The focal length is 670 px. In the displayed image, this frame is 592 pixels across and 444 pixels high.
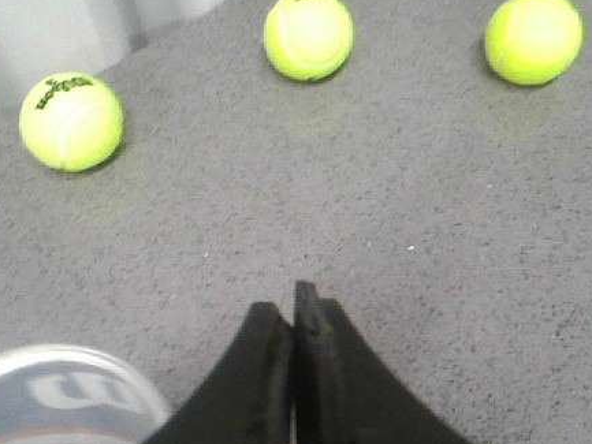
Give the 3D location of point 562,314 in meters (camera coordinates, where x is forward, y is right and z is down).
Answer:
(0.402, 0.157, 0.055)

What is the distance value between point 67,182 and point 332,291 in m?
0.210

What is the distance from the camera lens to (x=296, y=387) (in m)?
0.111

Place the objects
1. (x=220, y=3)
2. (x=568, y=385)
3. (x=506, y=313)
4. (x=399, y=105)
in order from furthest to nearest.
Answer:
(x=220, y=3) → (x=399, y=105) → (x=506, y=313) → (x=568, y=385)

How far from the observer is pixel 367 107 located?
1.642 feet

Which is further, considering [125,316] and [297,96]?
[297,96]

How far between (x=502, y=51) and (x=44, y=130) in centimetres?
32.1

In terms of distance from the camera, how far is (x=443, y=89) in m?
0.505

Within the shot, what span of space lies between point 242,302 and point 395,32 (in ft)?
0.870

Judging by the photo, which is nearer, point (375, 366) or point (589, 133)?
point (375, 366)

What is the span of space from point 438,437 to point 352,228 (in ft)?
1.218

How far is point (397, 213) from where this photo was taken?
17.64 inches

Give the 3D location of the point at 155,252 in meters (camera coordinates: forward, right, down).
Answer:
(0.446, -0.094, 0.020)

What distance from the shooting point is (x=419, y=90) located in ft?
1.660

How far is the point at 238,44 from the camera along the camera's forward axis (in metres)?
0.547

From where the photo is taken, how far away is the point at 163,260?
442 millimetres

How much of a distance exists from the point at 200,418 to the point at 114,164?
0.432m

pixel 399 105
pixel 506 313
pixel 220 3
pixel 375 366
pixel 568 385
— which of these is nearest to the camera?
pixel 375 366

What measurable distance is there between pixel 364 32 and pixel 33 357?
39.7 cm

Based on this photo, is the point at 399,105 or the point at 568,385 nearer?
the point at 568,385

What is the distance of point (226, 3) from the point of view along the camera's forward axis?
1.889 ft

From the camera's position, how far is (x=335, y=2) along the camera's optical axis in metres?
0.488

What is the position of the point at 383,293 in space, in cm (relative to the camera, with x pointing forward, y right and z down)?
(41.7, 5.4, 4.4)
